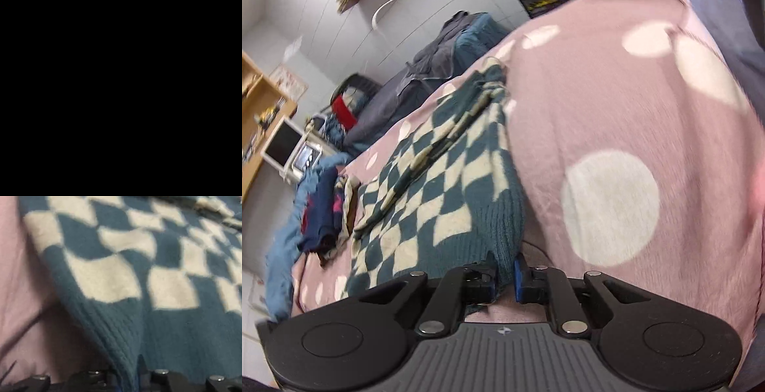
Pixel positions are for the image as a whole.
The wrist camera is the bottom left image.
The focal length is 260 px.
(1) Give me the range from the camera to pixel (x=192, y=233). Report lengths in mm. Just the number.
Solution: 303
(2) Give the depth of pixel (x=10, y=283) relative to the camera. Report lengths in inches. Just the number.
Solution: 6.7
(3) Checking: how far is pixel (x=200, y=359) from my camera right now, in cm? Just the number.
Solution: 18.1
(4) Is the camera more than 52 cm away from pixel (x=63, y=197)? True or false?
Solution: False
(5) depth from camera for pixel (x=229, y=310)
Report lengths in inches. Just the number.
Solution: 9.3
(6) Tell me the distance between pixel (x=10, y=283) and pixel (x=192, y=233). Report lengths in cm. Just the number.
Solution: 22.6
